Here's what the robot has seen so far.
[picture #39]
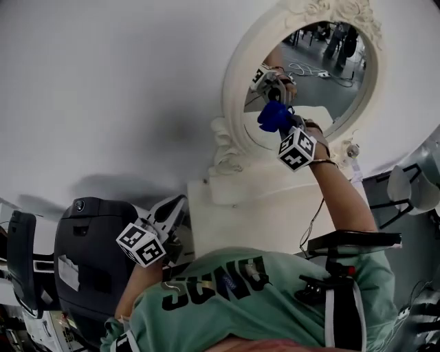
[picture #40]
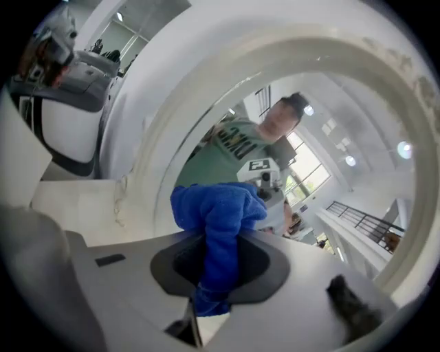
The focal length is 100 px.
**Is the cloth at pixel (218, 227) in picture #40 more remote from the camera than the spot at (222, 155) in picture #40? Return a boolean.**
False

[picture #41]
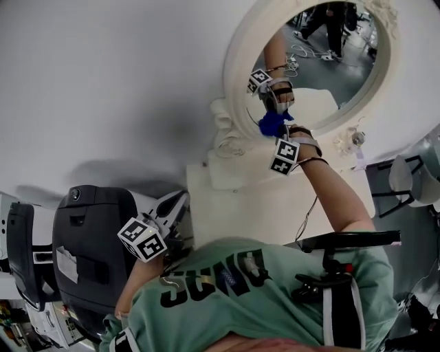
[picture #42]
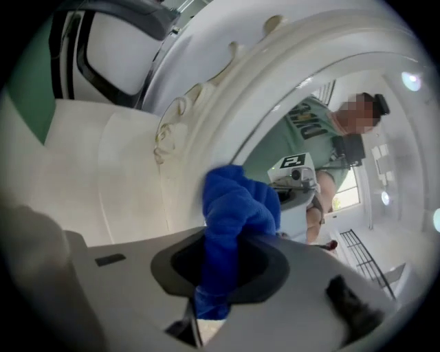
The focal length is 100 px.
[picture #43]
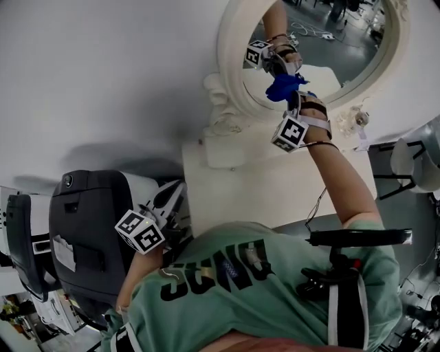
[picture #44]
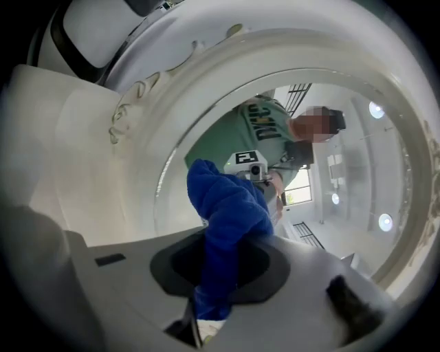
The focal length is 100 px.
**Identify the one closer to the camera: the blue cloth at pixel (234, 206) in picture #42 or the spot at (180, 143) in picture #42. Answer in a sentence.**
Between the blue cloth at pixel (234, 206) in picture #42 and the spot at (180, 143) in picture #42, the one closer to the camera is the blue cloth at pixel (234, 206) in picture #42.

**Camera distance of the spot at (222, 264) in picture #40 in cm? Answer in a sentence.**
From the lens, the spot at (222, 264) in picture #40 is about 7.6 cm away.

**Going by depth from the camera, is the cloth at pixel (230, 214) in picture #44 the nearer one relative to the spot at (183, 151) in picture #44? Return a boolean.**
True

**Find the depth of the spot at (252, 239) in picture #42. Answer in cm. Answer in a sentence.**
The scene depth at the spot at (252, 239) in picture #42 is 7.2 cm.

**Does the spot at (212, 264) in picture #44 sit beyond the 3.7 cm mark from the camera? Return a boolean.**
True

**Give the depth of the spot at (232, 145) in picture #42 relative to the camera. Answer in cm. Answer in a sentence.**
The spot at (232, 145) in picture #42 has a depth from the camera of 9.7 cm.

